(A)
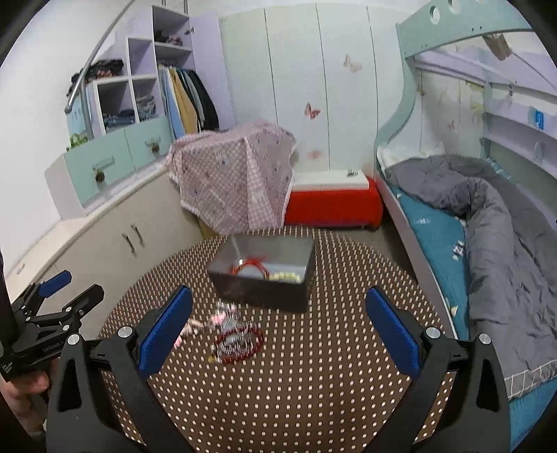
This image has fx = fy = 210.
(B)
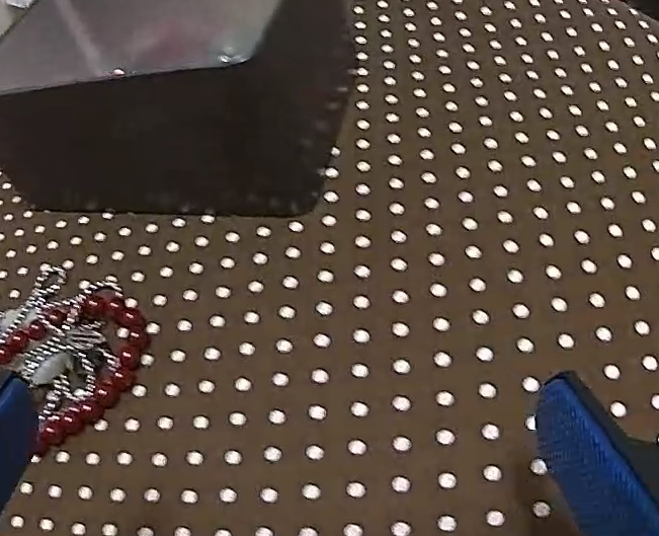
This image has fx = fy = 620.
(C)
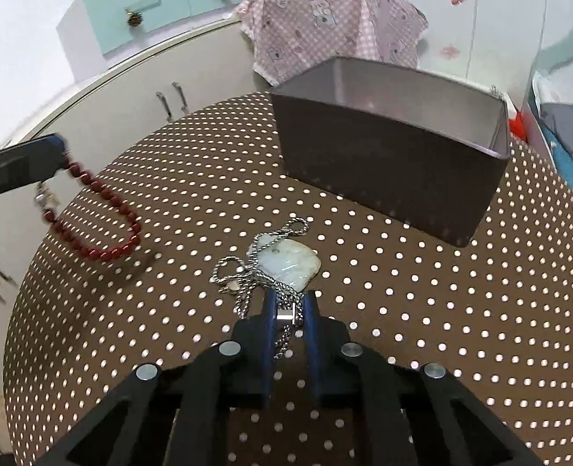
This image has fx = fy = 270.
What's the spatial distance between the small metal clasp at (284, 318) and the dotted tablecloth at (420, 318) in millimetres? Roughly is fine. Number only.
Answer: 69
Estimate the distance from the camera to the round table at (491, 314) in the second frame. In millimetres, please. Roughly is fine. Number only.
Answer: 180
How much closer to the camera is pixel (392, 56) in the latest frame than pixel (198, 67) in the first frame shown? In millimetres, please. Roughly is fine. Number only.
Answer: 344
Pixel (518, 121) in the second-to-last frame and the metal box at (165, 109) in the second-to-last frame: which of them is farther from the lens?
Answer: pixel (518, 121) in the second-to-last frame
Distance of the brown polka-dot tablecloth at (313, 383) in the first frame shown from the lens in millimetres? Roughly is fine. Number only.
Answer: 196
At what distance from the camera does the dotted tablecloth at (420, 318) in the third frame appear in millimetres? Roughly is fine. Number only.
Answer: 121
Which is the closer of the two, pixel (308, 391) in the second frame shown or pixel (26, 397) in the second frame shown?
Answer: pixel (26, 397) in the second frame shown
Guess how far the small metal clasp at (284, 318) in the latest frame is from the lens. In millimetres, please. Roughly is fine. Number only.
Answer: 122
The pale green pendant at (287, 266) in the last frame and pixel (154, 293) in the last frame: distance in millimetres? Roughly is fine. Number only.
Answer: 85
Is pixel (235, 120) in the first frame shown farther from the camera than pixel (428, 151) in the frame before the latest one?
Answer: yep
